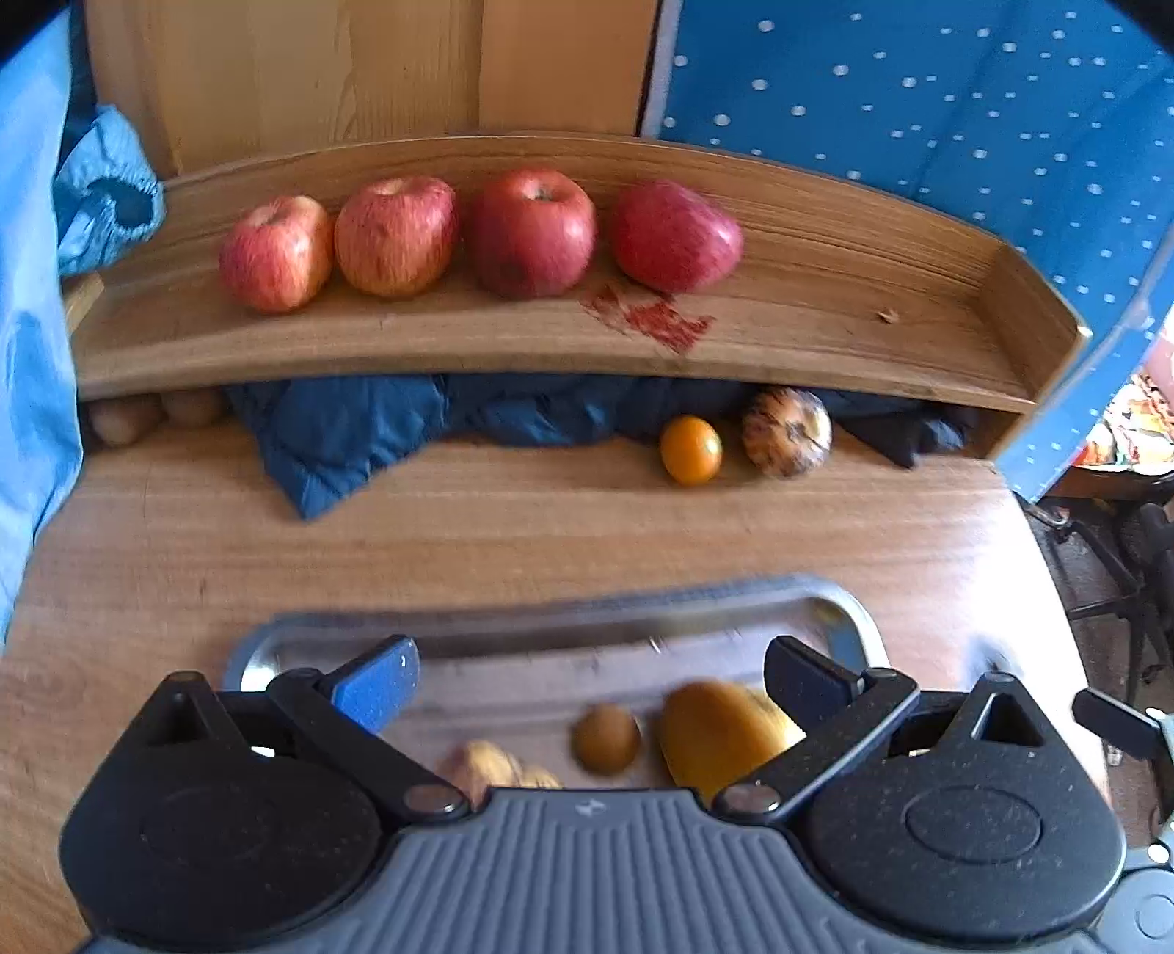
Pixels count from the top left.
the yellow round fruit at (690,445) breadth = 33 mm
d(the blue garment at (874,111), the yellow round fruit at (690,445)) = 238 mm
the red stain at (654,319) range from camera = 264 mm
